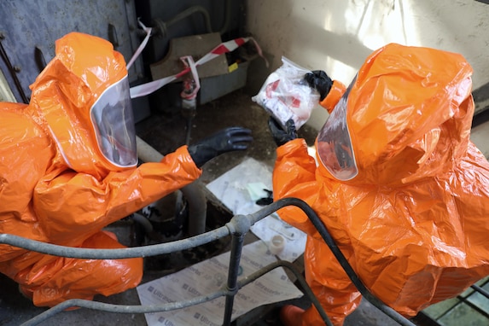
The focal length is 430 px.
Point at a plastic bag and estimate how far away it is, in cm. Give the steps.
Location: (288, 95)
Endpoints: (282, 57), (299, 127)
Span in the image = sqrt((299 - 282)^2 + (127 - 57)^2) = 72 px
Actual span ≈ 24.3 cm
Distance = focal length * actual span / span in the image = 430 * 24.3 / 72 = 145.1 cm
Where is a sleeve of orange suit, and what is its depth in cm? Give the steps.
Location: (106, 195)
Endpoints: (39, 218), (196, 166)
Span in the image = sqrt((196 - 39)^2 + (218 - 166)^2) = 165 px
Actual span ≈ 47.4 cm
Distance = focal length * actual span / span in the image = 430 * 47.4 / 165 = 123.5 cm
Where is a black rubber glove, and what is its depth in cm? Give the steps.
Location: (220, 144)
Endpoints: (190, 155), (250, 132)
Span in the image = sqrt((250 - 190)^2 + (155 - 132)^2) = 64 px
Actual span ≈ 20.9 cm
Distance = focal length * actual span / span in the image = 430 * 20.9 / 64 = 140.4 cm
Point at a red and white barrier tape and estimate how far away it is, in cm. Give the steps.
Location: (189, 66)
Endpoints: (130, 90), (254, 41)
Span in the image = sqrt((254 - 130)^2 + (90 - 41)^2) = 133 px
Actual span ≈ 68.0 cm
Distance = focal length * actual span / span in the image = 430 * 68.0 / 133 = 219.8 cm
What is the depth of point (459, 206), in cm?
109.3
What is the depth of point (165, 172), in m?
1.288
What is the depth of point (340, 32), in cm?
201.8
